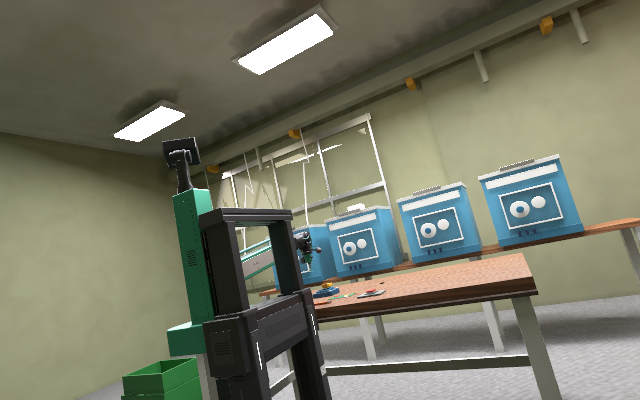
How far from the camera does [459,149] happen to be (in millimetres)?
4225

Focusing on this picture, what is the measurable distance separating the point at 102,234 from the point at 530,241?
543.6cm

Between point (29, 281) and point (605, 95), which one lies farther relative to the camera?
point (29, 281)

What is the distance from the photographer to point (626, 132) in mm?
3488

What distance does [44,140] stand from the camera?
4.805 meters

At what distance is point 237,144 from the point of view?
5497mm

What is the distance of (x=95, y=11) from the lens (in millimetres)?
2934

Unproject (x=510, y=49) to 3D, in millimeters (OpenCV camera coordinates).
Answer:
(2199, -1737, 4006)

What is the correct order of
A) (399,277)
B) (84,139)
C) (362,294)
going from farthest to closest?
(84,139)
(399,277)
(362,294)

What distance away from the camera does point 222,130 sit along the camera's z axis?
5837mm

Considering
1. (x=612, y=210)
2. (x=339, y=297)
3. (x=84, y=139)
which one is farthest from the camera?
(x=84, y=139)

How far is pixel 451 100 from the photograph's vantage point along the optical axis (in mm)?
4291

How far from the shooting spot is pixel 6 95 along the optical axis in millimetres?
3734

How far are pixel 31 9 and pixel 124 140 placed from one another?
277.9 centimetres

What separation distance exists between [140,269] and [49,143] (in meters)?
2.208

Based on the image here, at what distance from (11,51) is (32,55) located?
0.485 feet

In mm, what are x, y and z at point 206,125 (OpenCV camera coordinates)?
(-1805, -1185, 5518)

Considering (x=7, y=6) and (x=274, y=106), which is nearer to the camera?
(x=7, y=6)

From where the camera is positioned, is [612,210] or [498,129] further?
[498,129]

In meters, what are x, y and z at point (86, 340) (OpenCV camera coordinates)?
(-3.085, 1.856, 4.586)

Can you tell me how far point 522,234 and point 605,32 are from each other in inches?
103.27

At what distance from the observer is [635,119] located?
3.459 m

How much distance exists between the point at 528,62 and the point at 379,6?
181.0cm
